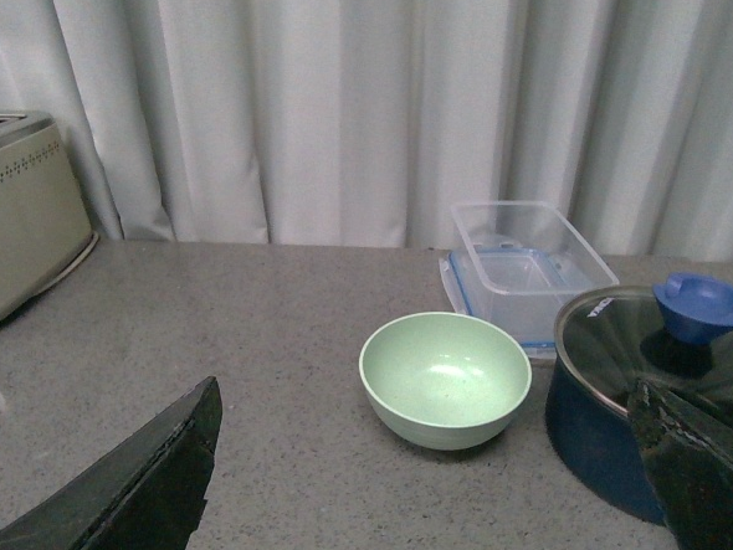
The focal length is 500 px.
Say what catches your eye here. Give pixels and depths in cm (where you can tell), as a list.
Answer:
- dark blue lidded pot [593,451]: 34.3 cm
- green bowl [445,378]: 45.0 cm
- clear container [528,266]

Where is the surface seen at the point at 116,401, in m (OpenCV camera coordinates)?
(-0.226, 0.114, 0.446)

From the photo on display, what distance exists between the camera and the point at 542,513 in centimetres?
34.3

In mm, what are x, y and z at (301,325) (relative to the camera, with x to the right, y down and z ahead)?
(-71, 56, 541)

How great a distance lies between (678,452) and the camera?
0.084 meters

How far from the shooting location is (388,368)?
1.419 feet

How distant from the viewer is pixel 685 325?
31.9 centimetres

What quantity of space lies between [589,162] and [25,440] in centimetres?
69.8

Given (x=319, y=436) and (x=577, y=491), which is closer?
(x=577, y=491)

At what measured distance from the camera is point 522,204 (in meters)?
0.663

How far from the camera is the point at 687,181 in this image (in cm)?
66.1

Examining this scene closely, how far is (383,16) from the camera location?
21.64 inches

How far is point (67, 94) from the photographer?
613 millimetres

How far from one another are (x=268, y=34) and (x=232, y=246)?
0.288 metres

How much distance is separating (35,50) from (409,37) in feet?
1.439

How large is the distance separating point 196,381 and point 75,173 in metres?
0.392

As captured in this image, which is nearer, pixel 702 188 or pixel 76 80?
pixel 76 80
